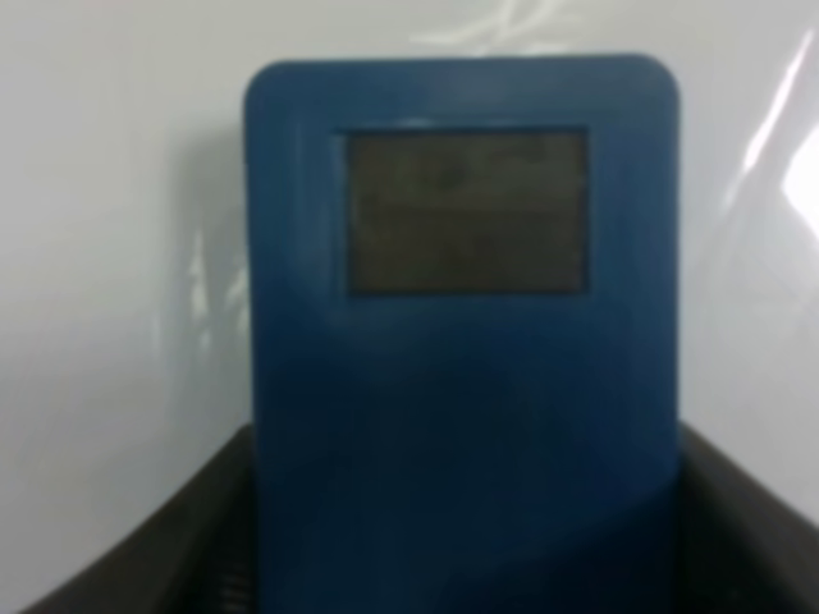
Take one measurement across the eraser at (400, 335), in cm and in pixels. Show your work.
Physical size ≈ 5.2 cm
Endpoints: (252, 336), (675, 334)
Size in pixels = sqrt((675 - 252)^2 + (336 - 334)^2) = 423 px
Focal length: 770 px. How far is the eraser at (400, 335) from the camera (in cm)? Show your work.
Depth = focal length * physical size / size in pixels = 770 * 5.2 / 423 = 9.5 cm
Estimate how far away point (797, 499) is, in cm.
15.0
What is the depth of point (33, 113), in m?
0.142
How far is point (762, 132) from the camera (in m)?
0.148
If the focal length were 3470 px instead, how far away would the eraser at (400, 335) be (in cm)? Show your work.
Depth = focal length * physical size / size in pixels = 3470 * 5.2 / 423 = 42.7 cm
